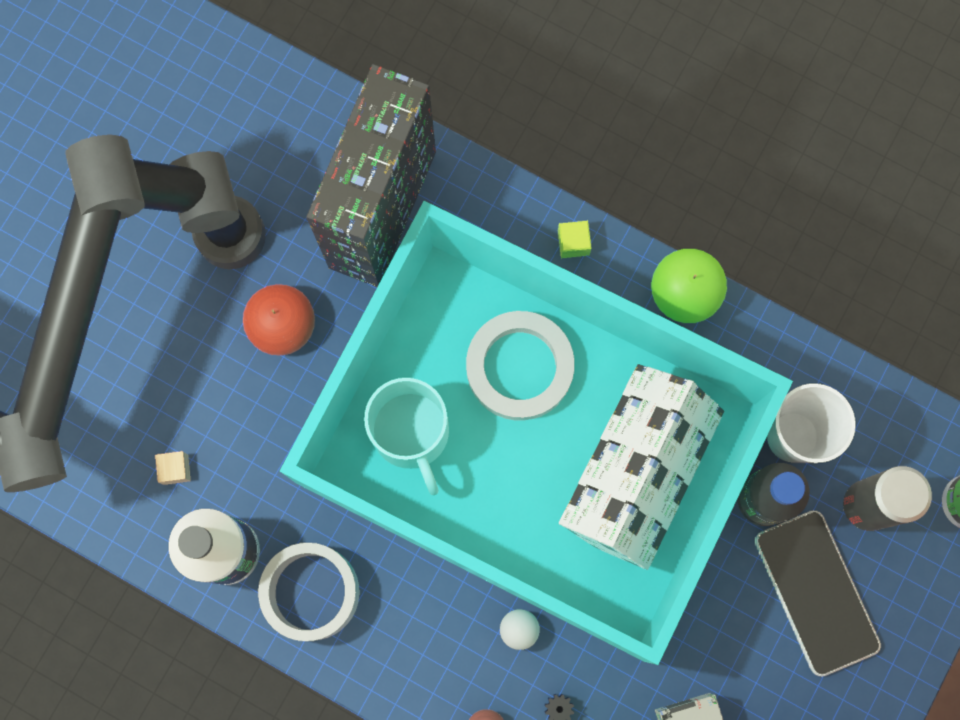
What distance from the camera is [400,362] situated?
1519 mm

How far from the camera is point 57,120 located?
1.572 metres

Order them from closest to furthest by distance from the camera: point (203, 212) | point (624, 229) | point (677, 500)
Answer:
point (203, 212) → point (677, 500) → point (624, 229)

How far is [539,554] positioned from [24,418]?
1.728 feet

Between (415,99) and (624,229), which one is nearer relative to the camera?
(415,99)

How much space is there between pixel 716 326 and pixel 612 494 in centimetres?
23.8

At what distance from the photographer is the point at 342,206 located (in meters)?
1.346

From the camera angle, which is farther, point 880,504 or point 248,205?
point 248,205

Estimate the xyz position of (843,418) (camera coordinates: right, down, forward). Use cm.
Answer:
(35.8, 5.8, 142.4)

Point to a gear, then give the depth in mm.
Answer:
(555,704), 1437 mm

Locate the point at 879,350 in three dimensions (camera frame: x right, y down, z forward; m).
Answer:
(0.624, -0.015, 2.260)

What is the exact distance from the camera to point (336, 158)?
135.5 cm

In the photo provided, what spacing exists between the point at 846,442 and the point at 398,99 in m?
0.542

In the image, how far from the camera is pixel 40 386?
1.281m

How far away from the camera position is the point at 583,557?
1482mm

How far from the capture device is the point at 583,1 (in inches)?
93.17

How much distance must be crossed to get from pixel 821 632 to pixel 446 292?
1.704ft

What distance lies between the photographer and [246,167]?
5.124 feet
